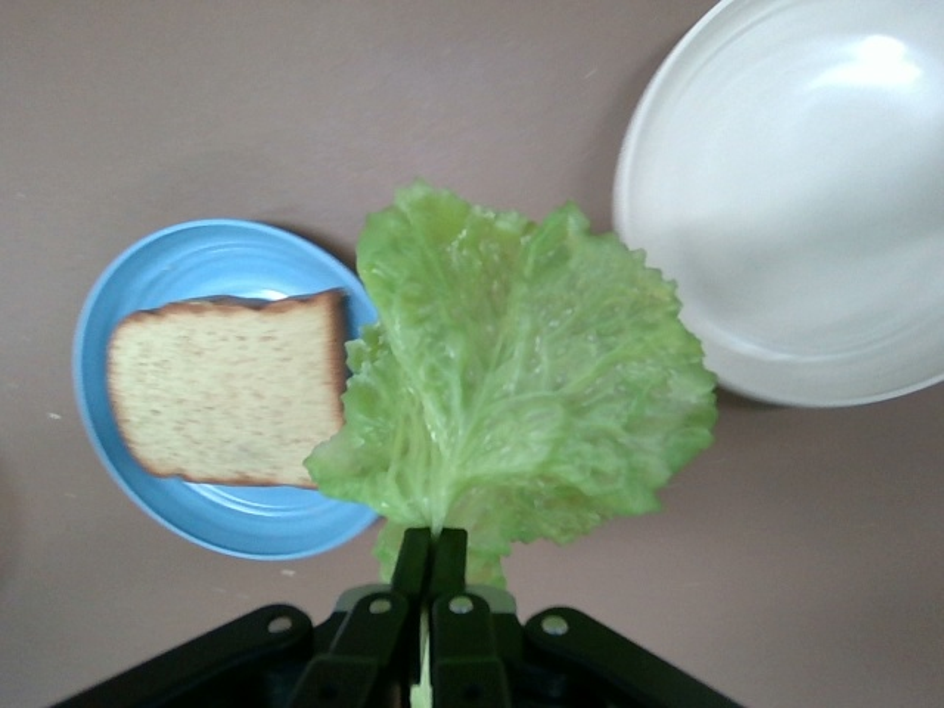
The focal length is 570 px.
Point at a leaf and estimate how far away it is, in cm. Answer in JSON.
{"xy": [516, 376], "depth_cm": 17.3}
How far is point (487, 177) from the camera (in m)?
0.292
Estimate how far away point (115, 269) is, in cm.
30.1
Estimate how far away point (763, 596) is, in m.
0.331
